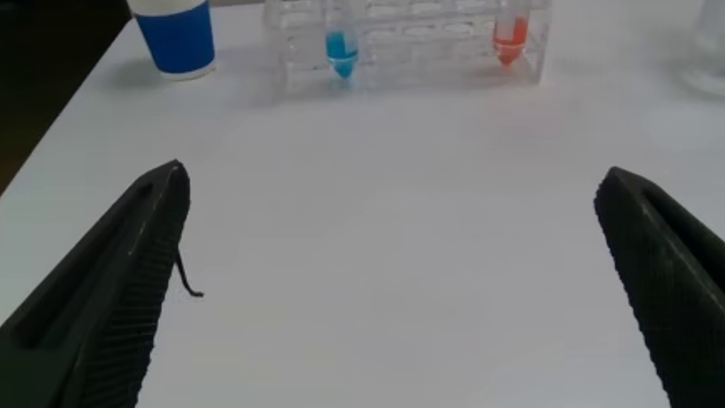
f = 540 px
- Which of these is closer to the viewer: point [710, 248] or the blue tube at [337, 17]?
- point [710, 248]
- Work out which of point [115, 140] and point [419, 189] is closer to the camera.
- point [419, 189]
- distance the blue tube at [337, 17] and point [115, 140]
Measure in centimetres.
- about 21.4 cm
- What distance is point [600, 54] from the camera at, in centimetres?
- about 51.7 cm
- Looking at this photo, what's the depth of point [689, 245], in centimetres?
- about 9.5 cm
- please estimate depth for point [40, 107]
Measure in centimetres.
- about 205.8 cm
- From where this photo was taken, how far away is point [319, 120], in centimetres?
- about 45.1 cm
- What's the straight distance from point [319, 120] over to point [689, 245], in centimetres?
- about 37.6 cm
